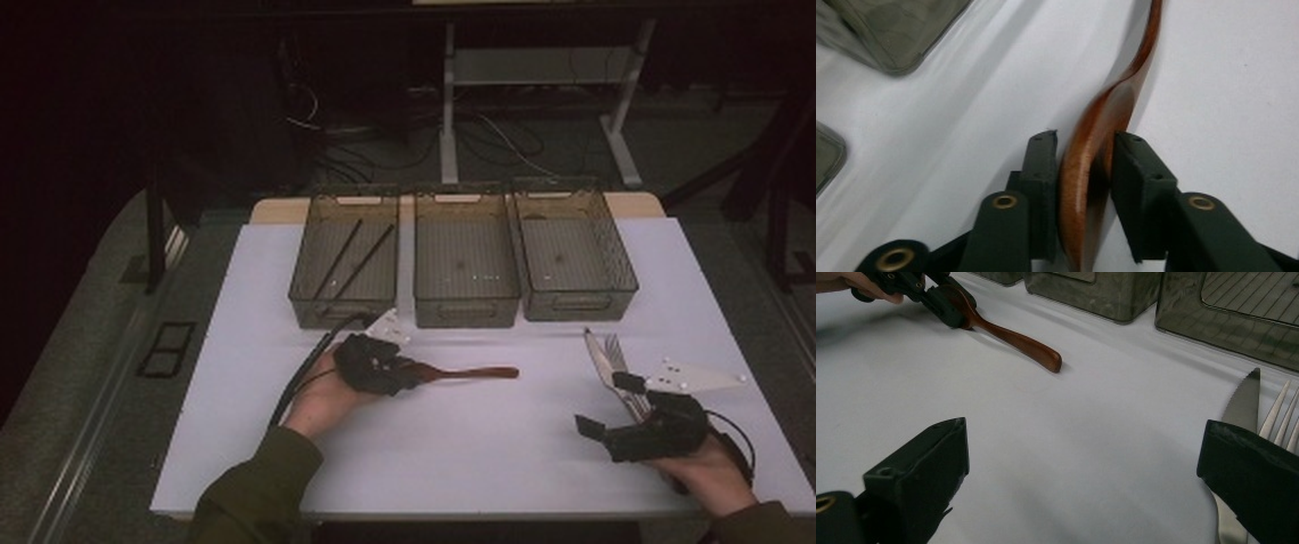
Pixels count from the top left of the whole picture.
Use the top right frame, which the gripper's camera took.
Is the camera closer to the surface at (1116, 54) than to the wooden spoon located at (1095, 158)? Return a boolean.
false
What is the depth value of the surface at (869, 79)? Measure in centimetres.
~12.8 cm
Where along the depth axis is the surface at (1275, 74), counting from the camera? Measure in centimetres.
~13.9 cm
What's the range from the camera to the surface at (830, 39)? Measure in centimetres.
~12.0 cm
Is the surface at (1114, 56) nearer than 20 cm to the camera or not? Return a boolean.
true
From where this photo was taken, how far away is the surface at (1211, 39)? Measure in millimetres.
~147 mm
